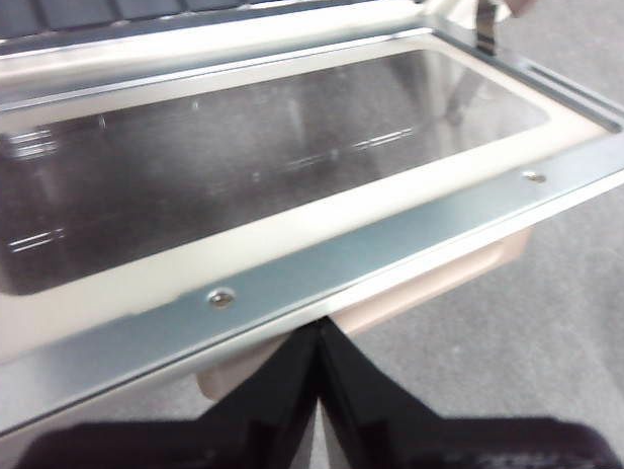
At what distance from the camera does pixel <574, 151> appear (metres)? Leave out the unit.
0.173
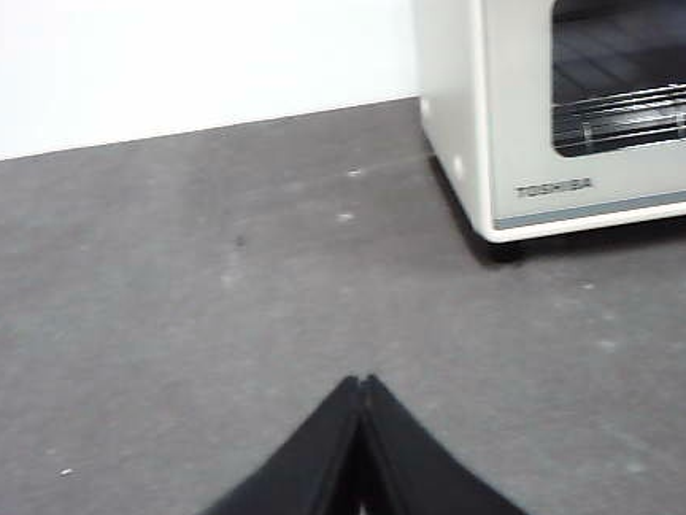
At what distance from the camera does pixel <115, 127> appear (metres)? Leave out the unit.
0.723
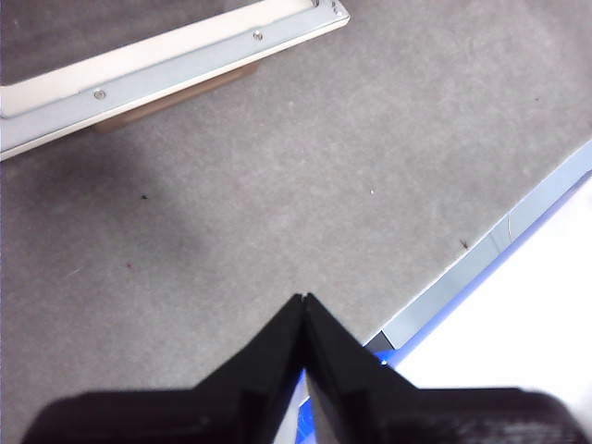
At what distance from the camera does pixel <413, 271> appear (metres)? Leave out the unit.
0.357
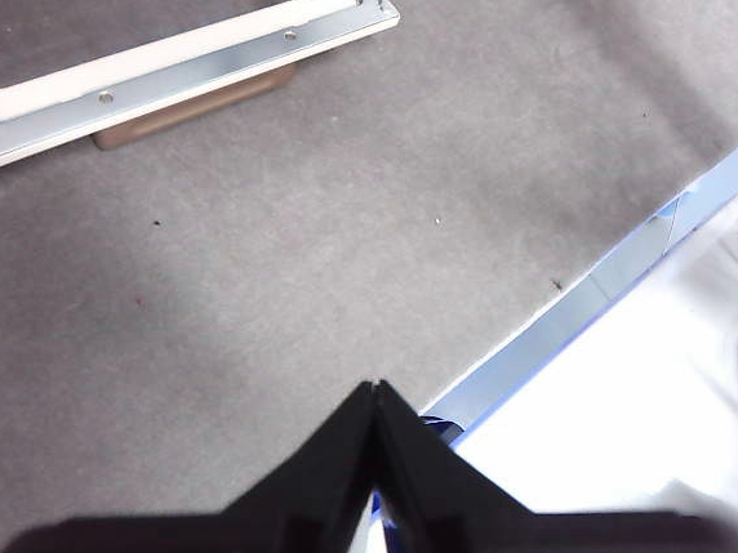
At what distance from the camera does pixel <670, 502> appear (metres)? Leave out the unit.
0.386
